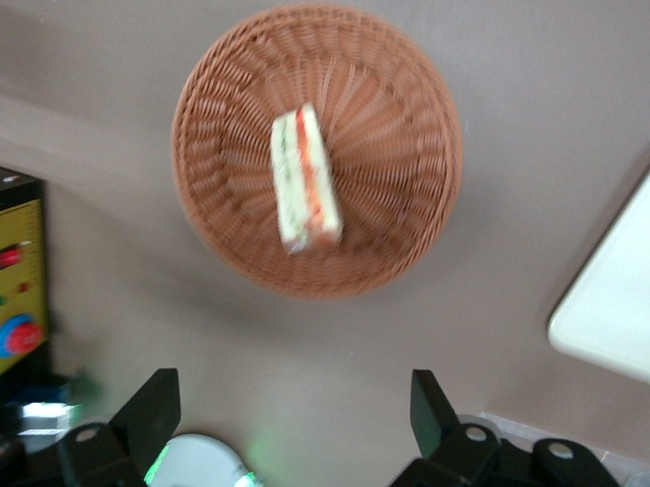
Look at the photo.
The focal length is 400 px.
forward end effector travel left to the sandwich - 21.4 cm
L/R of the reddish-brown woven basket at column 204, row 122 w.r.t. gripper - left
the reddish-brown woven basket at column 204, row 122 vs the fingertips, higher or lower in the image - higher
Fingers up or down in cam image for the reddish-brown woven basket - up
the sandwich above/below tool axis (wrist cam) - up: 8.3 cm
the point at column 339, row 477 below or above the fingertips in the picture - below
